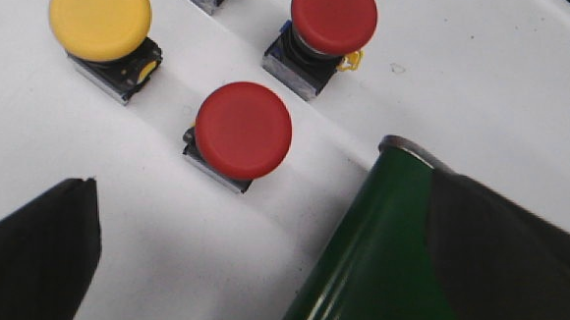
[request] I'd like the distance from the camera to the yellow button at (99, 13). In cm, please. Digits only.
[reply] 18.7
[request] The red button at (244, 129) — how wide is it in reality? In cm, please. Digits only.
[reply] 3.8
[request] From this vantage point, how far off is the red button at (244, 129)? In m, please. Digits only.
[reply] 0.186
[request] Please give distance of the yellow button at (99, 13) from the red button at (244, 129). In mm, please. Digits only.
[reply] 72
